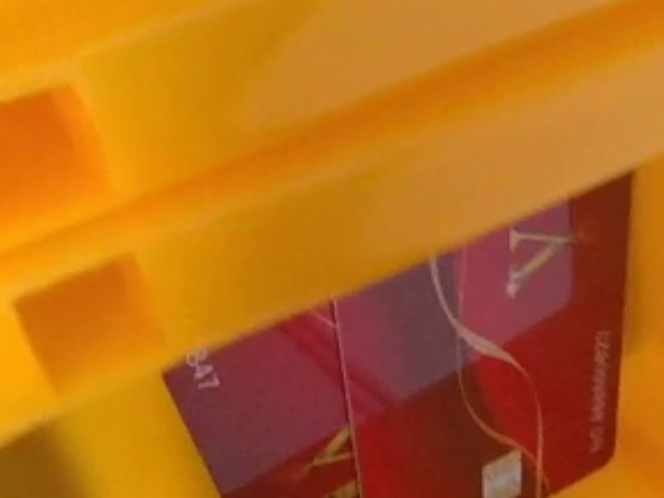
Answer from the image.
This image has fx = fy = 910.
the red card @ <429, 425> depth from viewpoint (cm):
13.8
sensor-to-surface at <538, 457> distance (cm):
15.6
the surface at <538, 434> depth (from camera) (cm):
15.4
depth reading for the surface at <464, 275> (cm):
13.0
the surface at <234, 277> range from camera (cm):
5.5
